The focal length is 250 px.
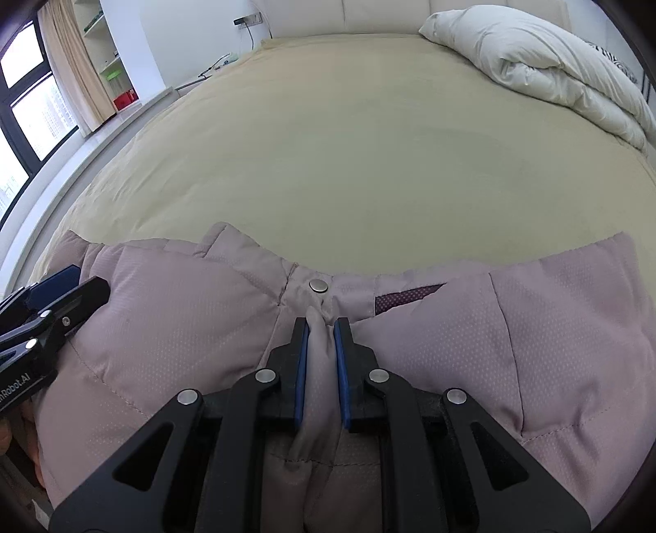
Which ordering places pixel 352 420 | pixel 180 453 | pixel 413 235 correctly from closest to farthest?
pixel 180 453 → pixel 352 420 → pixel 413 235

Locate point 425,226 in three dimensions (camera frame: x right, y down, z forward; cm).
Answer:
(8.6, -3.5, 20.0)

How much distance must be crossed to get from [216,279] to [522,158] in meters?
0.397

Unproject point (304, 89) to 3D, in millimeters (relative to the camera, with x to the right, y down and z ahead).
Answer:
(-38, -385, 449)

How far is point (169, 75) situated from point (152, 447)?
6.269ft

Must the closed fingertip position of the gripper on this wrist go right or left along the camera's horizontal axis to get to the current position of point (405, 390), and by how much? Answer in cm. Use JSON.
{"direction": "right", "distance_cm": 2.7}

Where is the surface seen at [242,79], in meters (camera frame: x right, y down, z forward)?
(-0.262, -0.616, 0.630)

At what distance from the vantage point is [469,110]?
33.8 centimetres

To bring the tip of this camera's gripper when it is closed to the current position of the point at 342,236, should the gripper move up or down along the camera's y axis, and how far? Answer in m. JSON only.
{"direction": "up", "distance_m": 0.062}

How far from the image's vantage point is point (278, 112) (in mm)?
381

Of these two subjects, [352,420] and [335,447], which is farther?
[335,447]

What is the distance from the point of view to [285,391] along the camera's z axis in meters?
0.081

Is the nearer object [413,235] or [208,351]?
[208,351]

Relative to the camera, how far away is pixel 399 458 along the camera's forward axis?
49mm

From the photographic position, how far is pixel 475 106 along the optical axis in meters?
0.348

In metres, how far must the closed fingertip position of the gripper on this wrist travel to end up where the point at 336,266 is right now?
0.071

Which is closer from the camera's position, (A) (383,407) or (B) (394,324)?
(A) (383,407)

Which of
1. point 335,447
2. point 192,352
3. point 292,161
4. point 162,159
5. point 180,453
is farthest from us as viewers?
point 162,159

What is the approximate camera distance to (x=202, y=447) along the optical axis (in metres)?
0.058

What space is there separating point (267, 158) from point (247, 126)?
0.461 ft

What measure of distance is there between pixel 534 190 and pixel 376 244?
22.4 centimetres

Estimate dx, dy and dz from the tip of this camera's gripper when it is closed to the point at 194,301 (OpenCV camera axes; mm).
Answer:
(-80, -16, 13)

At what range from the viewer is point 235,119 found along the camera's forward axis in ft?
1.311

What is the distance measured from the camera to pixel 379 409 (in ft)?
0.241

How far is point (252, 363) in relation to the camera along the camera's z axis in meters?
0.129

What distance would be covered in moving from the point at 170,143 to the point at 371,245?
18.40 inches

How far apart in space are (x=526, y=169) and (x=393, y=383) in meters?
0.337
